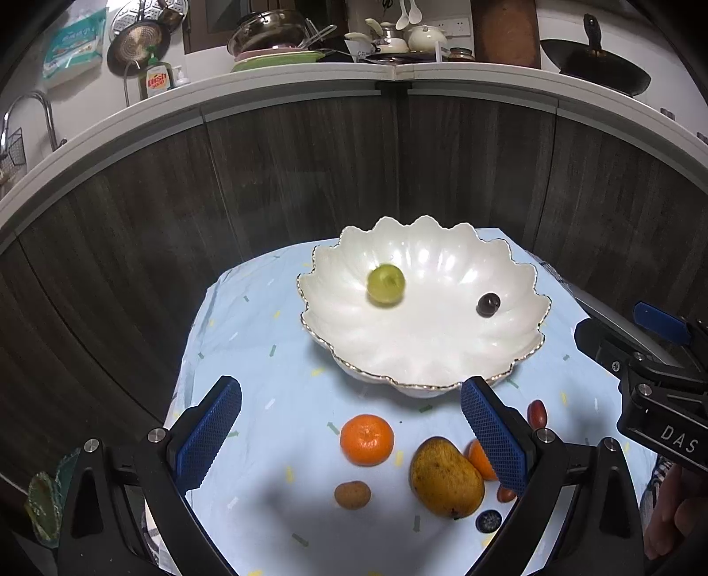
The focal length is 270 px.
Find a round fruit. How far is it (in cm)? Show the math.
Pixel: (387, 282)
Edges: (386, 264), (386, 305)
Size in the image = 305 - 264 = 41 px
Actual size ≈ 5.0 cm
Depth = focal length * actual size / size in the image = 270 * 5.0 / 41 = 32.9 cm
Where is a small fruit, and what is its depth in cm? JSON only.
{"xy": [475, 454], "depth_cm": 17.3}
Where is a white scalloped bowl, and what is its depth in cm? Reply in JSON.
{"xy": [424, 344], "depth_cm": 29.3}
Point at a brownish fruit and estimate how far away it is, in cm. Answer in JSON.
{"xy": [536, 417], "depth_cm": 19.9}
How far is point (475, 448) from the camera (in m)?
0.18
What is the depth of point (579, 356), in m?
0.24
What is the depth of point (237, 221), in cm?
46.1
